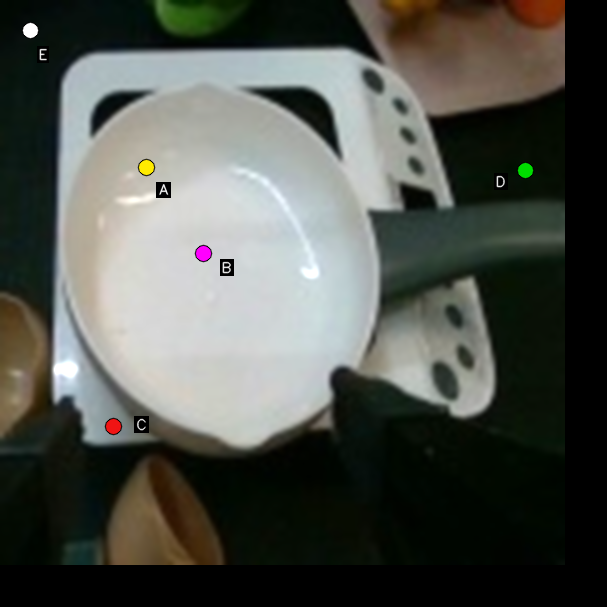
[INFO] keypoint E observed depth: 38 cm
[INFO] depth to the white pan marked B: 28 cm
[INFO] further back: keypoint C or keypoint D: Keypoint D
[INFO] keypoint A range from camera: 28 cm
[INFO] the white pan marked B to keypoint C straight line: 7 cm
